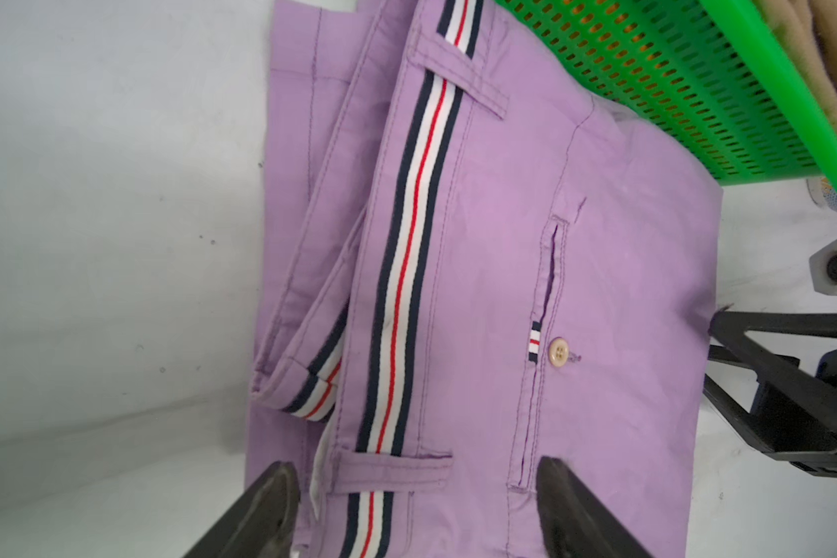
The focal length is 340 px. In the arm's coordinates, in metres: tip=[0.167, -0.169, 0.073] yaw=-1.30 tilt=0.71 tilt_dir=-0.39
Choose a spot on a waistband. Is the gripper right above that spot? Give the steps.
Waistband: pixel (403, 271)
Where the gripper would land: (347, 423)
Gap right in the picture ~ 0.023 m
Gap up in the picture ~ 0.057 m
Picture right, in the arm's axes = (cos(yaw), sin(yaw)) = (cos(-1.30), sin(-1.30)) = (0.267, -0.964)
Picture up, in the arm's axes = (-sin(yaw), cos(yaw)) = (0.964, 0.267)
Move = gap right * picture right + gap up * picture up = 0.023 * (0.267, -0.964) + 0.057 * (0.964, 0.267) = (0.061, -0.007) m
Target = tip + move = (0.167, -0.169) + (0.061, -0.007) = (0.228, -0.176) m
Length of the move = sqrt(0.061**2 + (-0.007)**2) = 0.061 m
Lined up (within 0.02 m)? 0.061 >= 0.02, so no
